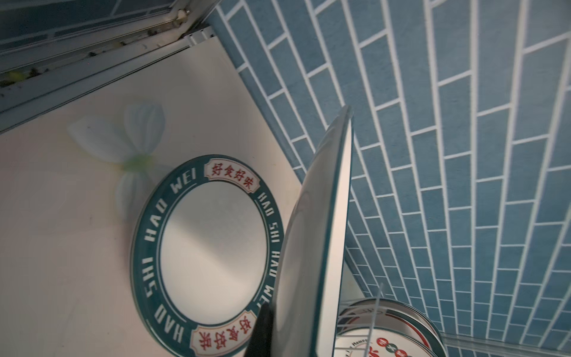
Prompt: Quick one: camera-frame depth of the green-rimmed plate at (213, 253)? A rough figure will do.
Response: 22 cm

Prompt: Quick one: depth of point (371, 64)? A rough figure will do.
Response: 29 cm

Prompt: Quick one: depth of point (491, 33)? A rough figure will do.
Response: 24 cm

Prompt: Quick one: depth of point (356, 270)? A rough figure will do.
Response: 69 cm

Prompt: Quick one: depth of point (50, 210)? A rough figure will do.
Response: 14 cm

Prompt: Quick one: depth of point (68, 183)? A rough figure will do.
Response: 15 cm

